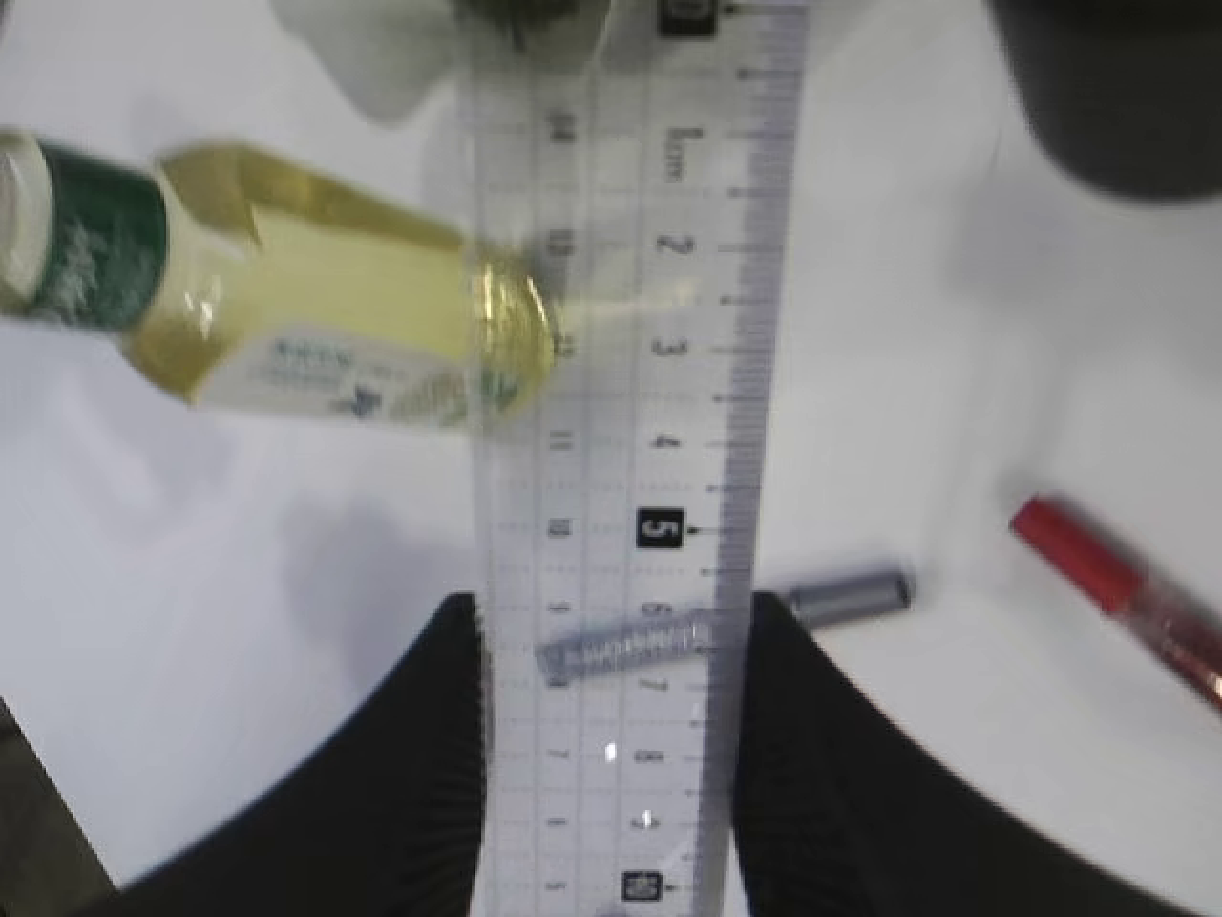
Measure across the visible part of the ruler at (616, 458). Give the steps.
Physical size: about 2.9 cm
Endpoints: (478, 458), (762, 458)
Size in pixels = 762 - 478 = 284 px
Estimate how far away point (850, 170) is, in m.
0.292
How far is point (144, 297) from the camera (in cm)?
22.7
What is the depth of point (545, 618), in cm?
10.1
